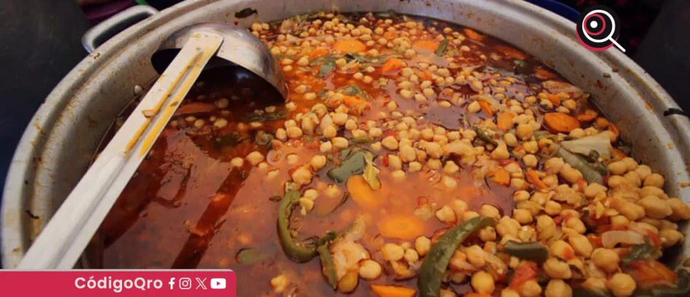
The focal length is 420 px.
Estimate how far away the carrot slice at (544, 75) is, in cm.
39.6
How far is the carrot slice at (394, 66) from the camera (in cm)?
39.9
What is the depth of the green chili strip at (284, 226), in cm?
25.3
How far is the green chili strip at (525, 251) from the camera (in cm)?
24.0
